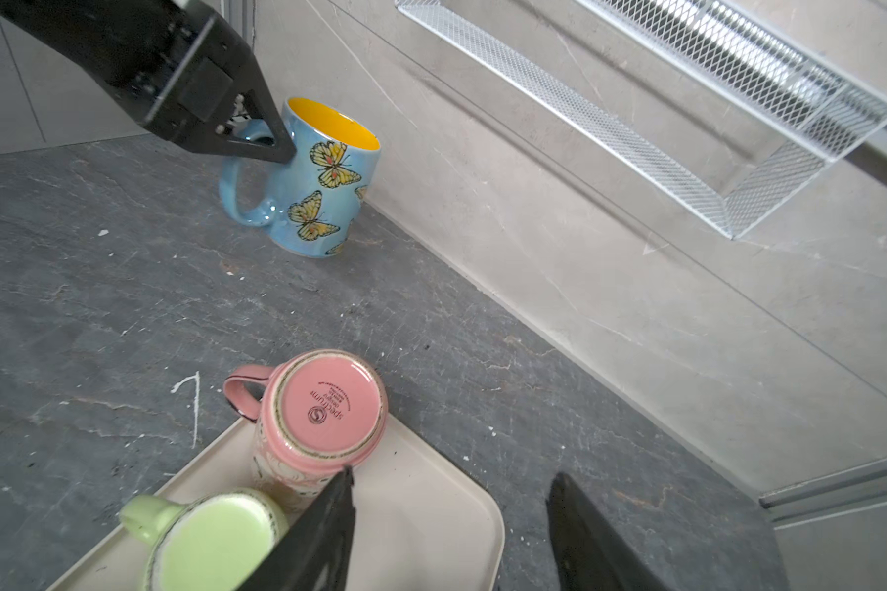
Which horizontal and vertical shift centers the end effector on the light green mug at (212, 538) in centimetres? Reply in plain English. The offset is 13.3 centimeters left and 10.1 centimeters down.
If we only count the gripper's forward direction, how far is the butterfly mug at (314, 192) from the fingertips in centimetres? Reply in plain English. Roughly 23.2 centimeters.
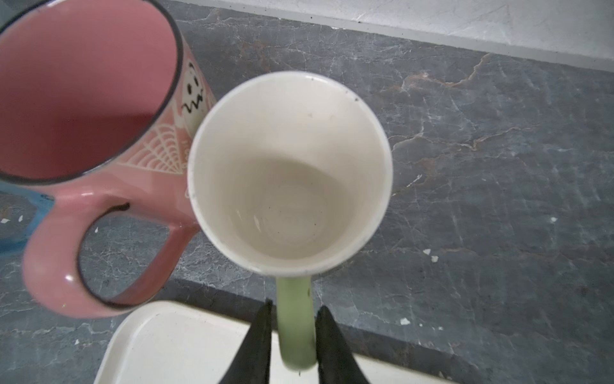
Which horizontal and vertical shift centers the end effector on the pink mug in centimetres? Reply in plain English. The offset is 10.9 centimeters left and 7.7 centimeters up.
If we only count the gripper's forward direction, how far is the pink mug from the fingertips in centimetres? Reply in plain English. Roughly 6.9 centimeters.
